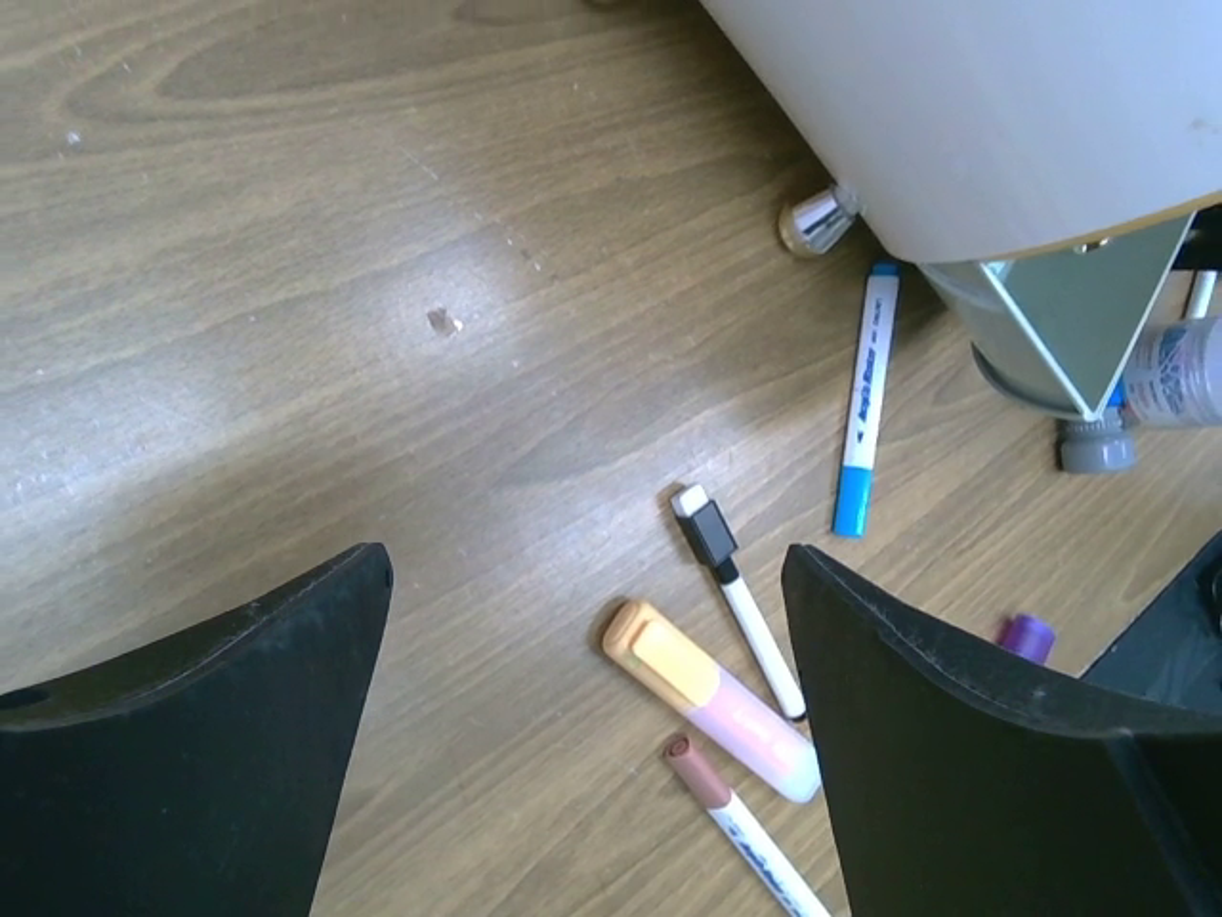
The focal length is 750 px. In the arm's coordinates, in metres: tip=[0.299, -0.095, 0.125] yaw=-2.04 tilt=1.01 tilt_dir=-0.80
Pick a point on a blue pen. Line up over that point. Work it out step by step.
Blue pen: pixel (884, 277)
Going straight down, the gripper lands at: (443, 542)
Error right in the image ~ 0.194 m
Error up in the image ~ 0.113 m
Image right, in the arm's axes = (cos(yaw), sin(yaw)) = (cos(-2.04), sin(-2.04)) = (-0.452, -0.892)
Image up, in the arm's axes = (-sin(yaw), cos(yaw)) = (0.892, -0.452)
Move = error right * image right + error up * image up = 0.194 * (-0.452, -0.892) + 0.113 * (0.892, -0.452) = (0.013, -0.224) m
Goal = tip + move = (0.299, -0.095) + (0.013, -0.224) = (0.312, -0.319) m
Distance to move = sqrt(0.013**2 + (-0.224)**2) = 0.224 m
Lined up to begin with (within 0.02 m)? 0.224 >= 0.02, so no
